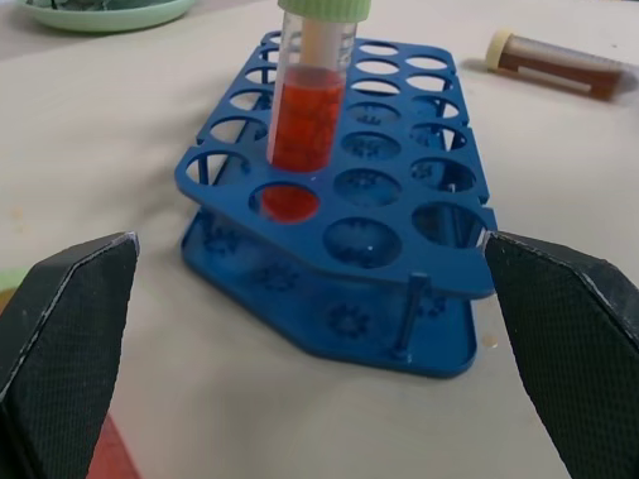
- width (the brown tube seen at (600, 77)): 1.2 in
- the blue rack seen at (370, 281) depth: 6.4 in
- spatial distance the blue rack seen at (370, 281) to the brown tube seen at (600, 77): 13.3 in
